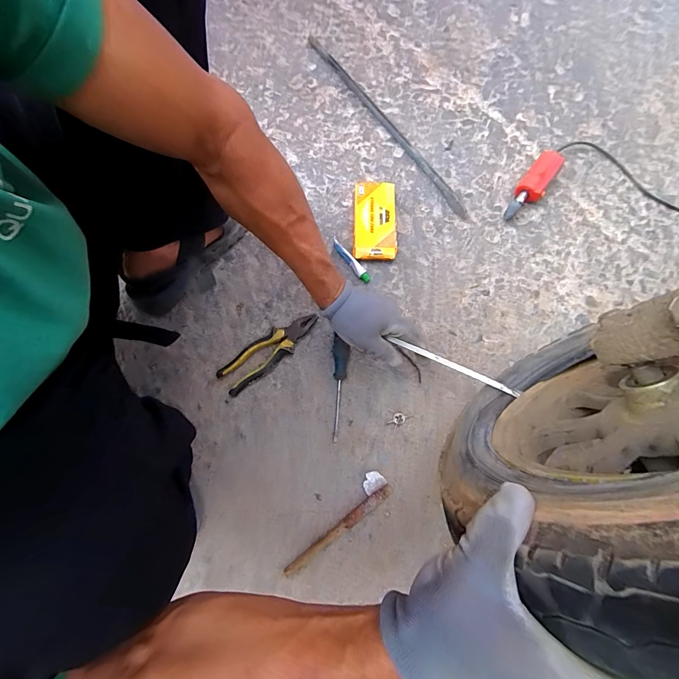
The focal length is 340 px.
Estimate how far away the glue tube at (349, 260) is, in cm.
60.5
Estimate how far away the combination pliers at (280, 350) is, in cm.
57.6
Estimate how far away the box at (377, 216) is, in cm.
62.5
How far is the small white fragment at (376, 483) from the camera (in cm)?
52.0
